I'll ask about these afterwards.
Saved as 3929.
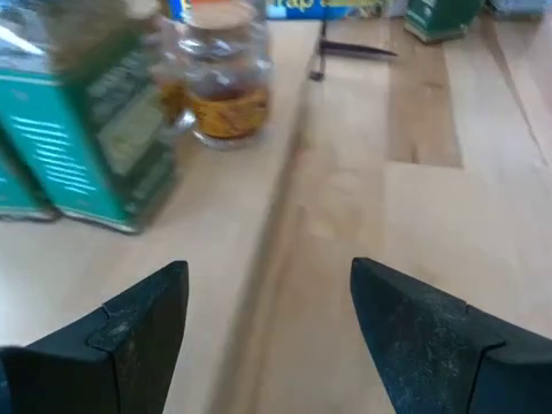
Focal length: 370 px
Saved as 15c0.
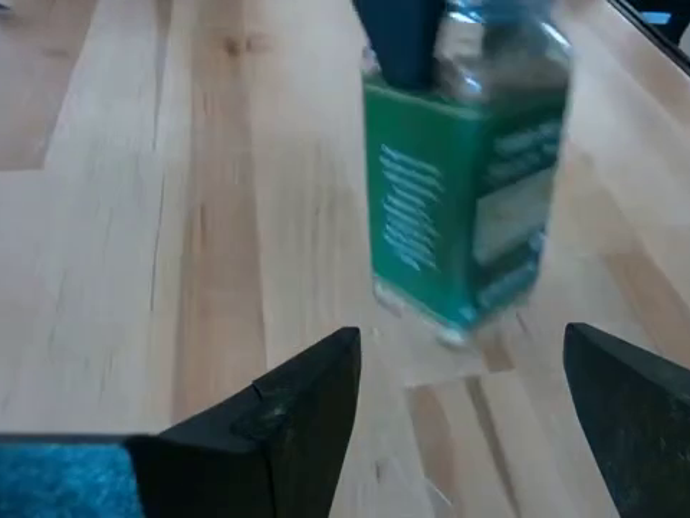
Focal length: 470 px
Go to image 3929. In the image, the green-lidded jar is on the left.
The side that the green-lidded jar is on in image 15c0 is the right.
